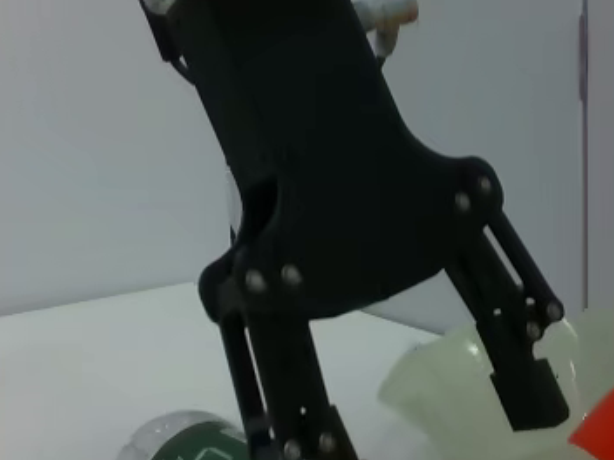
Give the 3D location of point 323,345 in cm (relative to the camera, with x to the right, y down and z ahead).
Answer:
(1.1, 7.9, 71.7)

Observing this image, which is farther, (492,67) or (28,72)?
(28,72)

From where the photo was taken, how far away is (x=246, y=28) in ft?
0.86

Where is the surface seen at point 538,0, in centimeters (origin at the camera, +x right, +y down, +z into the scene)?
(13.4, -13.3, 61.0)

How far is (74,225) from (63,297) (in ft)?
0.20

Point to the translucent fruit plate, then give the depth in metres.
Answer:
(459, 410), 0.494 metres

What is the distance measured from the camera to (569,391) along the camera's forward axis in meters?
0.53

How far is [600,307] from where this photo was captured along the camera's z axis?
1.796 ft

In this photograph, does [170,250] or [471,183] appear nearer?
[471,183]

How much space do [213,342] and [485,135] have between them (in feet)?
0.78

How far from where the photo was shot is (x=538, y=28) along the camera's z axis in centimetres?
61.3

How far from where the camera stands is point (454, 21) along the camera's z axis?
0.67 metres

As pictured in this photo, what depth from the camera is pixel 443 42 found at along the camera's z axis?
26.79 inches

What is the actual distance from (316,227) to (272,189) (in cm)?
1.5

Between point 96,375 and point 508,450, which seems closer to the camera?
point 508,450

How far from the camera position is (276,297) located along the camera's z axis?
0.846 ft

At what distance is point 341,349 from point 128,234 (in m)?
0.26

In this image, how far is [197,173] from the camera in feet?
3.02
